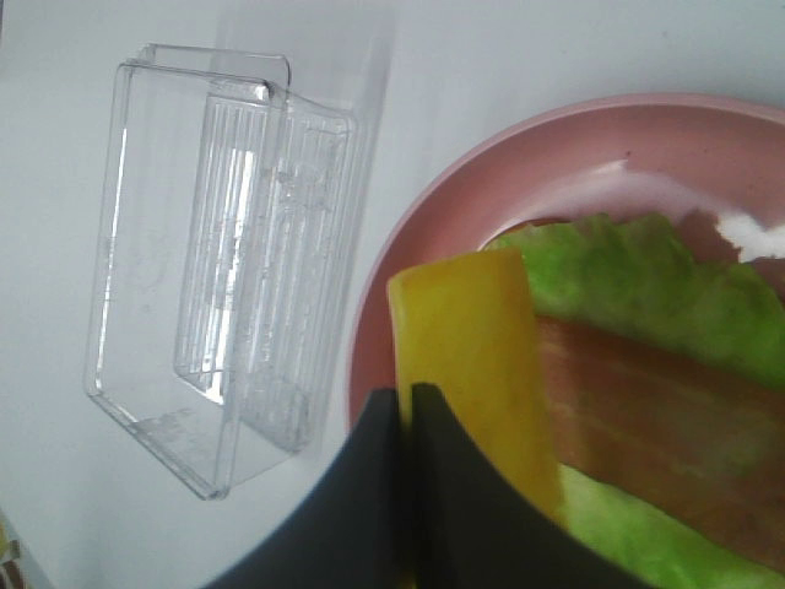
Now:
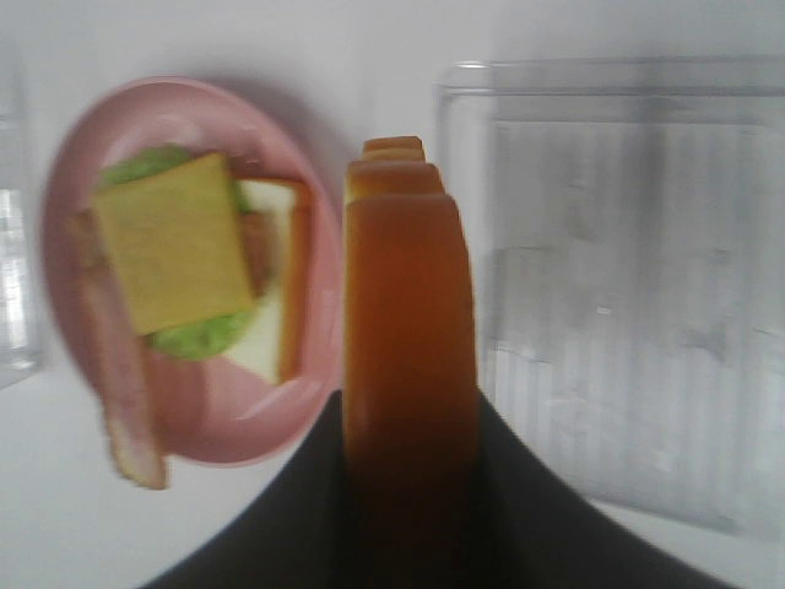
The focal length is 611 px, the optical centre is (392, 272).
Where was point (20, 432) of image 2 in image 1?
[252, 512]
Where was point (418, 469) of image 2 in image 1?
moved
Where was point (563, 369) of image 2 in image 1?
out of view
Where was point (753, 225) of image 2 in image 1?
out of view
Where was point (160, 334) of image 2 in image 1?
hidden
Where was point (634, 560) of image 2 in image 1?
on the gripper
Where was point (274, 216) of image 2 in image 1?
out of view
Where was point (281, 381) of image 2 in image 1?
out of view
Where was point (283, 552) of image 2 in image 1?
on the gripper
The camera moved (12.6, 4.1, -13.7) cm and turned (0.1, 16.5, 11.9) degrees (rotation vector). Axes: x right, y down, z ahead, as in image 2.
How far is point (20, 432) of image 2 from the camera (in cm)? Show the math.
In image 1: (252, 512)
Lens distortion: small
Corrected for the turn = (252, 512) rotated by (-0.1, -16.5, -11.9) degrees = (111, 584)
Parallax in y = 584 - 432 = 152 px
Pixels from centre = 584 - 272 = 312 px
Depth = (focal length * move down - pixels from centre * move ahead) / parallax = (611 * 4.1 - 312 * (-13.7)) / 152 = (2505.1 - (-4274.4)) / 152 = 6779.5 / 152 = 44.6 cm
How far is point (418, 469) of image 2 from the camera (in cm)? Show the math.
In image 1: it moved, so can't triangulate
Estimated depth ~ 8.1 cm
